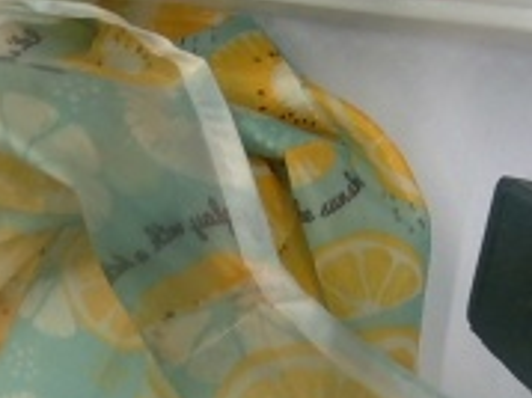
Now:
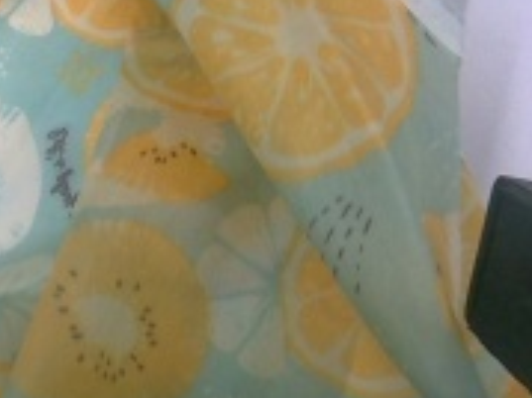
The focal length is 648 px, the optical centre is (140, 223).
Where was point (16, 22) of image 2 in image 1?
[40, 323]
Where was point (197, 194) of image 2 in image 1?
out of view
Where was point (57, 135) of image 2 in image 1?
out of view
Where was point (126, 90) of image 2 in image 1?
out of view
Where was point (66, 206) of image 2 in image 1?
out of view
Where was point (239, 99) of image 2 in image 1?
out of view
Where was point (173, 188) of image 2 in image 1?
out of view
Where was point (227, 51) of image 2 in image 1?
out of view
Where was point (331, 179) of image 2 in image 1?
out of view
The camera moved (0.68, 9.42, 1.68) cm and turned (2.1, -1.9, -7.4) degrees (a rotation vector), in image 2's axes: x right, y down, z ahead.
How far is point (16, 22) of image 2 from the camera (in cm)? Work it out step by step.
In image 1: (40, 323)
Lens distortion: small
Corrected for the turn = (40, 323) rotated by (-2.1, 1.9, 7.4) degrees = (48, 334)
Parallax in y = 334 - 22 = 312 px
Pixels from centre = 334 - 223 = 111 px
Depth = (focal length × move down - pixels from centre × move ahead) / parallax = (648 × 9.42 - 111 × 1.68) / 312 = (6104.16 - 186.48) / 312 = 5917.68 / 312 = 19.0 cm
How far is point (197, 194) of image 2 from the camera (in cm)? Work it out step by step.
In image 1: out of view, so can't triangulate
Estimated depth ≈ 15.1 cm
